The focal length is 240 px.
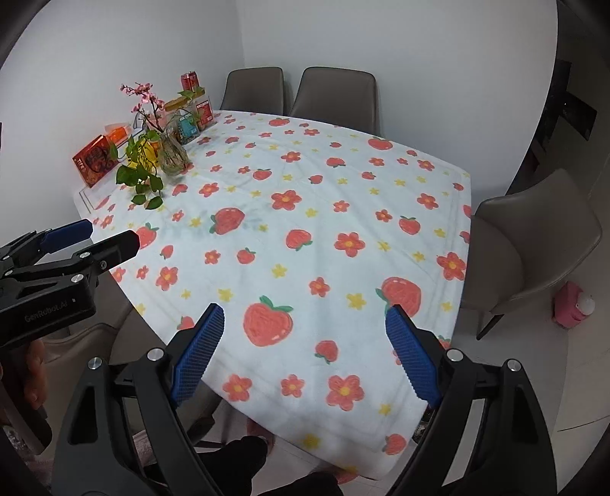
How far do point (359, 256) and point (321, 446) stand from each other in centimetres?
32.0

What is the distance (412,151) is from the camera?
636mm

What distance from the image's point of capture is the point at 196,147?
0.716 metres

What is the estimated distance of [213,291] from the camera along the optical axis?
15.04 inches

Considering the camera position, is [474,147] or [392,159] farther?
[474,147]

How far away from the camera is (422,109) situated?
918 mm

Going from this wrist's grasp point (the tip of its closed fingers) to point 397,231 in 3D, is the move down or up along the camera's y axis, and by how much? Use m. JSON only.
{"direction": "up", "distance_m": 0.063}

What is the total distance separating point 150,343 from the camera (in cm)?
60.4

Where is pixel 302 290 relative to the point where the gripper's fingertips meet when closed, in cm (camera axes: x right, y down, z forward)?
(-0.6, 3.8, 24.9)

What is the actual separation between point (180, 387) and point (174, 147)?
0.696 meters

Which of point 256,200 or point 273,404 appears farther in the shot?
point 256,200

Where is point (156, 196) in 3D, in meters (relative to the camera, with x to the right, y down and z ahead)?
(-0.398, -0.129, 0.526)

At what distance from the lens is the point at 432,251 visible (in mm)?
411

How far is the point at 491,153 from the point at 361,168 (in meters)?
0.900

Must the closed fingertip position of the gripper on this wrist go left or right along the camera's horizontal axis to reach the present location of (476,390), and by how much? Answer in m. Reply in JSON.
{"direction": "right", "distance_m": 0.064}

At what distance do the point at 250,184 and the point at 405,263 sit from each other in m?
0.396

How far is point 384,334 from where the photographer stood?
0.325m

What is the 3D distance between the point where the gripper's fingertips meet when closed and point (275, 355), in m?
0.228

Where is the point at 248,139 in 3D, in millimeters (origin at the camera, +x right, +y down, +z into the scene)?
(-188, -348, 706)

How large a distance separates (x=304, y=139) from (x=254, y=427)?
1125mm

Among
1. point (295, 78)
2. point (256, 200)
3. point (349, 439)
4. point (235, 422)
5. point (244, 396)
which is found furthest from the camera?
point (295, 78)

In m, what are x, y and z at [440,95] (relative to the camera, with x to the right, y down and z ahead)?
(0.648, -0.712, 0.811)

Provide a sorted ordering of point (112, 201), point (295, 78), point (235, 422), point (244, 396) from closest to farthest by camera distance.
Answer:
point (244, 396) → point (112, 201) → point (235, 422) → point (295, 78)

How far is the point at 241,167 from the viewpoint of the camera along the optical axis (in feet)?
1.989

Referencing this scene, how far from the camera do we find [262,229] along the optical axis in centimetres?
46.3

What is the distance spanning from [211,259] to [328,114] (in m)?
0.992

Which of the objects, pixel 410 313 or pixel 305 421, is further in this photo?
pixel 410 313
